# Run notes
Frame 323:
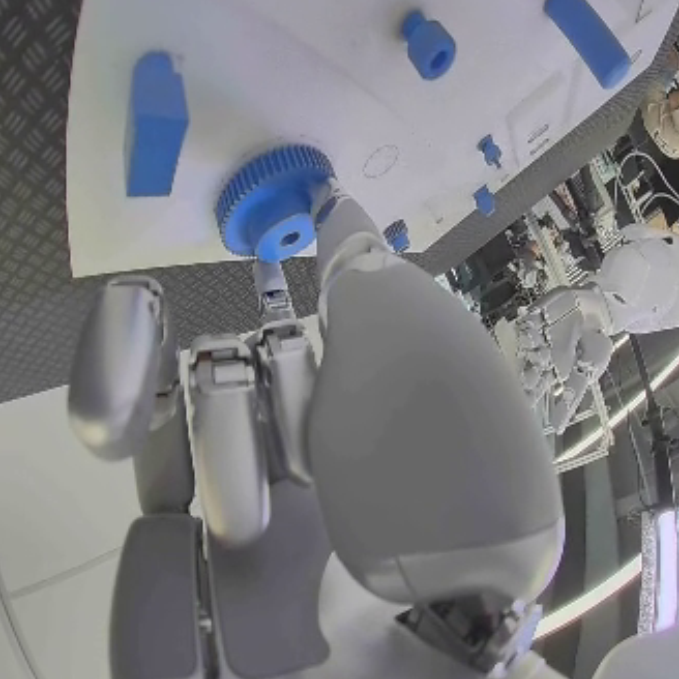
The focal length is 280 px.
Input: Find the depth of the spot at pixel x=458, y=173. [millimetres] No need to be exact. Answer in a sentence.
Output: The distance from the camera to the spot at pixel x=458, y=173 is 211 mm.
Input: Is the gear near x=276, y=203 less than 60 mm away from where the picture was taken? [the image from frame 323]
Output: No
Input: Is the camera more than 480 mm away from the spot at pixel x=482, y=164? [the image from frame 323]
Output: No
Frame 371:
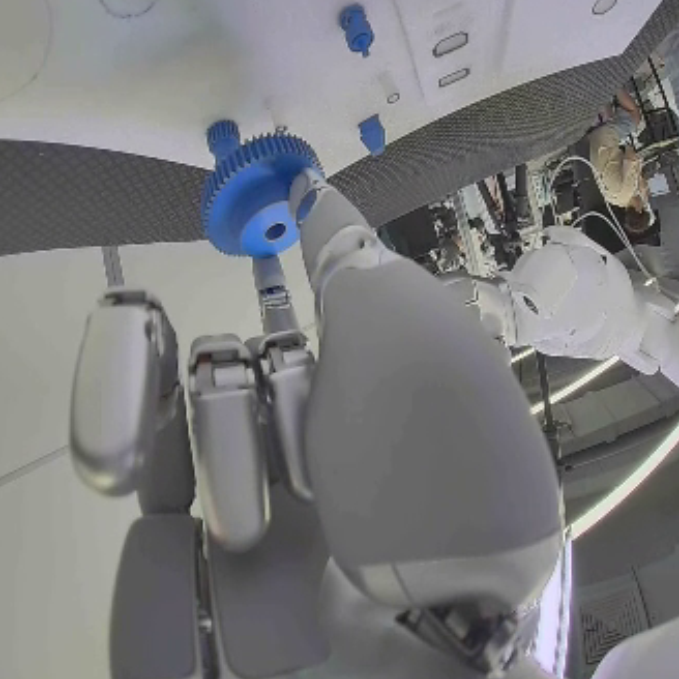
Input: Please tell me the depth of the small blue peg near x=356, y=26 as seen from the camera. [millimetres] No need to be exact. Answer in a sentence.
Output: The small blue peg near x=356, y=26 appears at a camera distance of 103 mm.
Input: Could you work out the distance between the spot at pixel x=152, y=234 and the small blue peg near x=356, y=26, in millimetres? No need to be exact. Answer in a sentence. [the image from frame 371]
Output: From the spot at pixel x=152, y=234 to the small blue peg near x=356, y=26 it is 285 mm.
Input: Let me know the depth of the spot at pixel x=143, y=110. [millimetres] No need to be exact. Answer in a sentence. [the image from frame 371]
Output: Along the camera's viewing axis, the spot at pixel x=143, y=110 is 113 mm out.
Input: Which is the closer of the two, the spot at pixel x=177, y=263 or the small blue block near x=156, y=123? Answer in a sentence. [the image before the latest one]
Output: Of the spot at pixel x=177, y=263 and the small blue block near x=156, y=123, the shallower in depth is the small blue block near x=156, y=123.
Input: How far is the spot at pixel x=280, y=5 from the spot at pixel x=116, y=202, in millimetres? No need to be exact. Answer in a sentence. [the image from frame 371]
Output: The Euclidean distance from the spot at pixel x=280, y=5 to the spot at pixel x=116, y=202 measures 191 mm.
